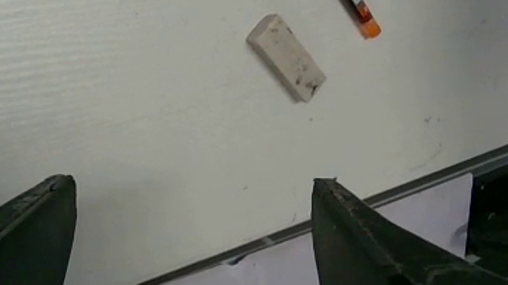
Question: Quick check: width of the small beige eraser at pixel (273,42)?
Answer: Somewhere near 23 mm.

